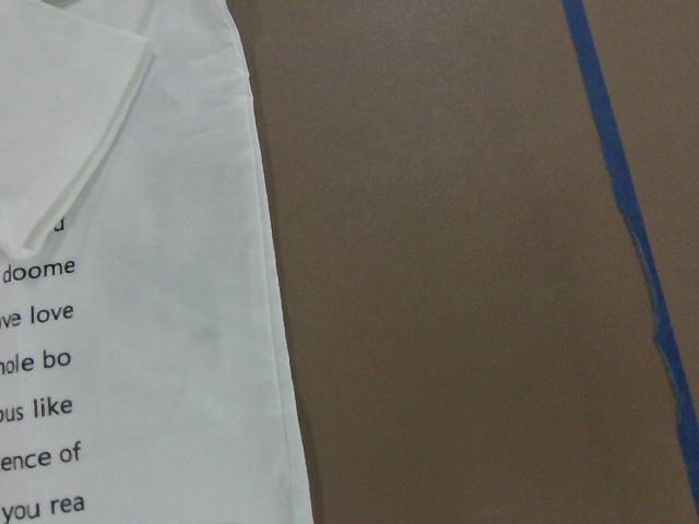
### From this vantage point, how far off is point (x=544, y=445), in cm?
22.2 centimeters

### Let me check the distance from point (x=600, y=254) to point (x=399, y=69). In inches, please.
5.3 inches

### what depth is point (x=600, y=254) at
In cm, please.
23.4 centimeters

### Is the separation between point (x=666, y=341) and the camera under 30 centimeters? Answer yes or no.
yes

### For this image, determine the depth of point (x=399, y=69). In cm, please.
25.7 centimeters

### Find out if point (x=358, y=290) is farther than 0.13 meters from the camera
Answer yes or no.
yes

